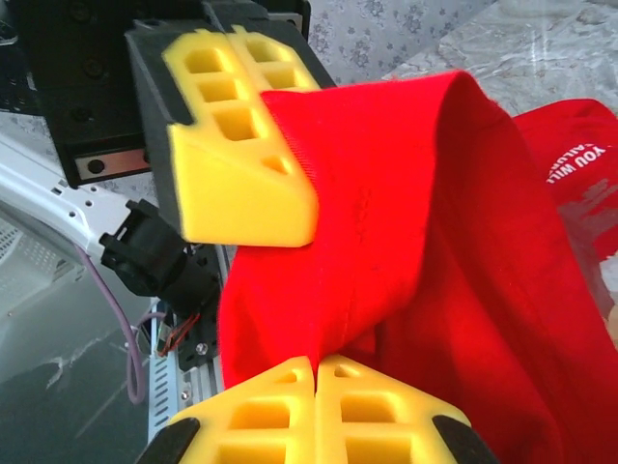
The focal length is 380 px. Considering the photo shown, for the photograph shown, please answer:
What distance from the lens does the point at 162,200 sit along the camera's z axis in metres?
0.115

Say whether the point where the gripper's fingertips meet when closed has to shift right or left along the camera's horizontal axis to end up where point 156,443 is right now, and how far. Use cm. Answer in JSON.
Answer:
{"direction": "left", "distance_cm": 2.5}

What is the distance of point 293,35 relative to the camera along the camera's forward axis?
118 millimetres

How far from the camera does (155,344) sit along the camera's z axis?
0.438 m

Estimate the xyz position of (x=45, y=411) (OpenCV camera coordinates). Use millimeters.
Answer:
(-352, 238, 497)

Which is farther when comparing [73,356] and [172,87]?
[73,356]

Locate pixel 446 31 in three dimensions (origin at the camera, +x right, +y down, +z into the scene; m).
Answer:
(0.264, -0.389, 0.723)

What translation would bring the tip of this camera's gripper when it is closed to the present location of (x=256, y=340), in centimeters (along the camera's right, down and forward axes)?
(-1.6, -0.6, 0.8)

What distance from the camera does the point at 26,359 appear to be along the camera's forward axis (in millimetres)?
603

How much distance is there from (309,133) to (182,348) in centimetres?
41.9

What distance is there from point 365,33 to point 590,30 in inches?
13.42

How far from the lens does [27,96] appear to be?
8.26 inches

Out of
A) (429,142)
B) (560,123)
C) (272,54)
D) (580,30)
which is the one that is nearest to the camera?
(429,142)

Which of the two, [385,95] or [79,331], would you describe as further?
[79,331]

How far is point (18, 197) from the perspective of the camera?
362mm

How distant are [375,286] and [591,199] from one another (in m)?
0.306

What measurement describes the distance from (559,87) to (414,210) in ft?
1.577

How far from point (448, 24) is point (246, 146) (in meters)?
0.786

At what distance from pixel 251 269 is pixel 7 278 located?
80.5 centimetres

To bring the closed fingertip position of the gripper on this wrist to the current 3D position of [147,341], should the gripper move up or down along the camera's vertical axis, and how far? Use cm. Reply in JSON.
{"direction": "down", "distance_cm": 10.9}

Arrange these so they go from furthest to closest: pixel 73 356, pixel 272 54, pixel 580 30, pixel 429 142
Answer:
pixel 73 356 > pixel 580 30 > pixel 272 54 > pixel 429 142

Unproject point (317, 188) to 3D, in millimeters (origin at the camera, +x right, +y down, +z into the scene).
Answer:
(2, -10, 87)

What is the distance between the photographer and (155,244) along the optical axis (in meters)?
0.400

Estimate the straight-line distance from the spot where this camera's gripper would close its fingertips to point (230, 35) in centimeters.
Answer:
9.6

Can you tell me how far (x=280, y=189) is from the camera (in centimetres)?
8.5

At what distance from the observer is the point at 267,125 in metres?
0.093

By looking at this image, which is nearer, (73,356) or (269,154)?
(269,154)
